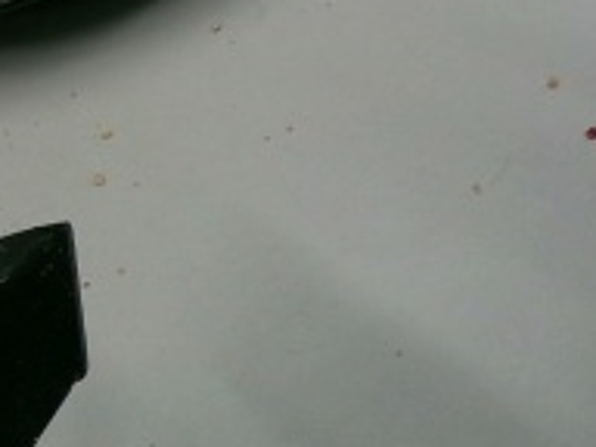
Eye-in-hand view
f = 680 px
* **depth at the surface at (324, 259) (meters):** 0.131
* **the surface at (324, 259) distance from the surface at (538, 315) (meters):** 0.041
* **camera-to-surface at (240, 85) distance (meters):** 0.160
* **the surface at (240, 85) → the surface at (246, 13) length (meters):** 0.025
* **range to the surface at (246, 13) (meters):** 0.173
* **the surface at (538, 315) distance from viewpoint (meters):** 0.115
* **the surface at (488, 395) depth from viewpoint (meters):** 0.110
